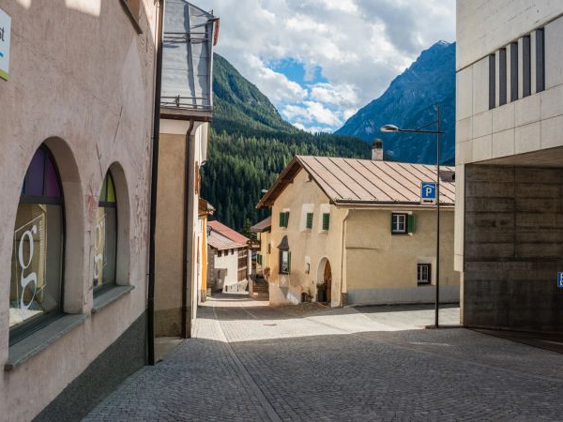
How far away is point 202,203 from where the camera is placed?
25.6m

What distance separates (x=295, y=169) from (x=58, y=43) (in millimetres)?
27019

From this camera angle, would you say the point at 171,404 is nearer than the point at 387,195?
Yes

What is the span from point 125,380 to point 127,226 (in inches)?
88.1

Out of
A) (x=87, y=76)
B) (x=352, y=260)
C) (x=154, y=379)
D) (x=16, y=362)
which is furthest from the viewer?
(x=352, y=260)

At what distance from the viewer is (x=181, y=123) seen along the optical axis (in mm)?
14358

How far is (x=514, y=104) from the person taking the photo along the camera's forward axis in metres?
15.6

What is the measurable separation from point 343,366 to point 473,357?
3.19m

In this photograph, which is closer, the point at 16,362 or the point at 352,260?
the point at 16,362

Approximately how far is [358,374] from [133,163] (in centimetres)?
499

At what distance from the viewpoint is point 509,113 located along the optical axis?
15762 millimetres

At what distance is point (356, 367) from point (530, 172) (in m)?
11.4

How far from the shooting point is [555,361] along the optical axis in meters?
11.0

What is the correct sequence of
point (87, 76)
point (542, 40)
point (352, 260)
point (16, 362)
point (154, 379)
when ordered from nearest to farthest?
point (16, 362)
point (87, 76)
point (154, 379)
point (542, 40)
point (352, 260)

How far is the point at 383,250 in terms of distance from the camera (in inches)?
1022

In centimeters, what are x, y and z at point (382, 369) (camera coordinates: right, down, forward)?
(178, 279, 995)

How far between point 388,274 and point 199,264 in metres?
11.2

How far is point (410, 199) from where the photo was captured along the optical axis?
2640cm

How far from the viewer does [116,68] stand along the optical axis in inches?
284

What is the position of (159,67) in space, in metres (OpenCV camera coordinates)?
(-2.17, -2.57, 10.34)

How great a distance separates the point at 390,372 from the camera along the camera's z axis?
9634 mm

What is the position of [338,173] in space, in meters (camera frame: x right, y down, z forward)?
(2.90, -1.93, 28.92)

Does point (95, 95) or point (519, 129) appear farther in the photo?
point (519, 129)
